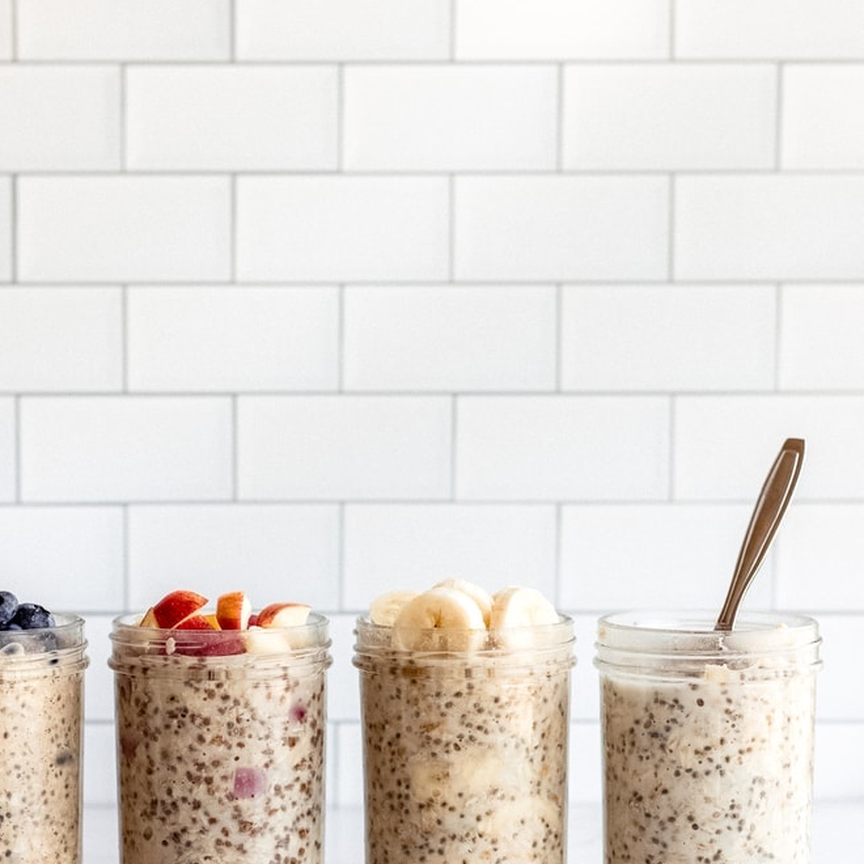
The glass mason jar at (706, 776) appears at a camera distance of 0.815 meters.
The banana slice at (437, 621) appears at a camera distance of 0.819 meters.
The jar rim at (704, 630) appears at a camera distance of 0.827 meters.
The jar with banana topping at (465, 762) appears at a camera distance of 0.819 meters.
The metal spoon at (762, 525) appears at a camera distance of 0.830 meters.
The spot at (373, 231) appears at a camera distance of 1.058 meters.
